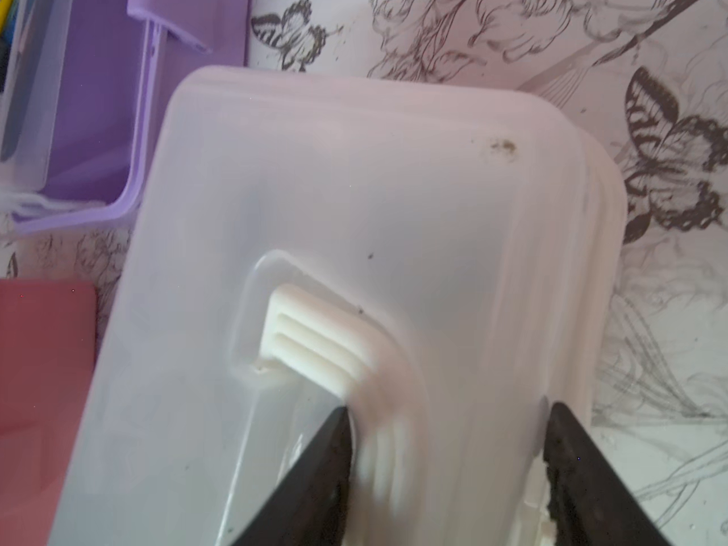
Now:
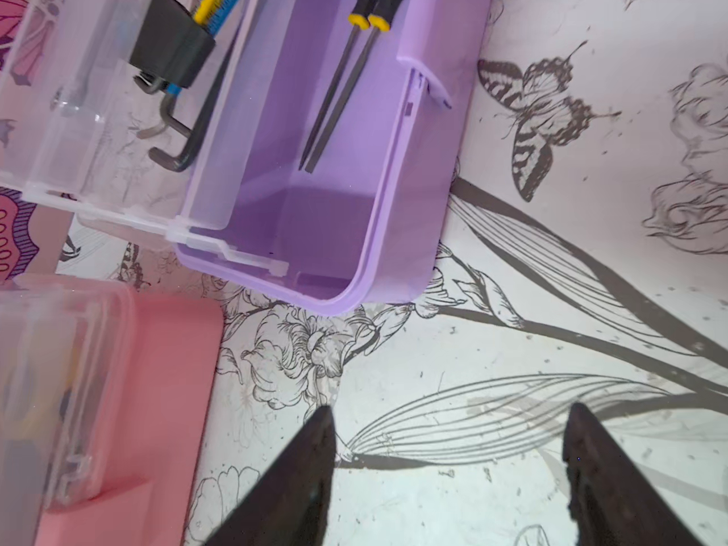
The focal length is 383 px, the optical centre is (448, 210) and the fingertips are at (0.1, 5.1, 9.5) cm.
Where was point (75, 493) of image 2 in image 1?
out of view
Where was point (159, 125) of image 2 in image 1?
out of view
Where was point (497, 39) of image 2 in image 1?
out of view
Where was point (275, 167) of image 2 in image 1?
[108, 151]
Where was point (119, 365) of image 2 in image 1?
out of view
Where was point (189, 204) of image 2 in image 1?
[10, 177]
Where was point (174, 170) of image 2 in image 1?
out of view
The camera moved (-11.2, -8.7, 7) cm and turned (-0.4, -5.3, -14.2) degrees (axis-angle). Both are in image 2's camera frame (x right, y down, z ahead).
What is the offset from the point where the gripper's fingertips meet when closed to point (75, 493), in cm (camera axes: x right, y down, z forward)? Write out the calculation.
In image 1: out of view, so can't triangulate
Estimated depth ~ 20.9 cm
Right of the camera ~ -20.4 cm
Down from the camera ~ 14.5 cm
From the fingertips = (right, down, depth) - fingertips = (-20.4, 14.5, 20.9) - (0.1, 5.1, 9.5) = (-20.5, 9.4, 11.4) cm
Between the fingers? no
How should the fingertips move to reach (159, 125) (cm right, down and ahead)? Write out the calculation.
In image 1: out of view, so can't triangulate
Estimated depth ~ 24.2 cm
Right of the camera ~ -18.3 cm
Down from the camera ~ -5.0 cm
From the fingertips = (right, down, depth) - fingertips = (-18.3, -5.0, 24.2) - (0.1, 5.1, 9.5) = (-18.4, -10.1, 14.7) cm
Between the fingers? no
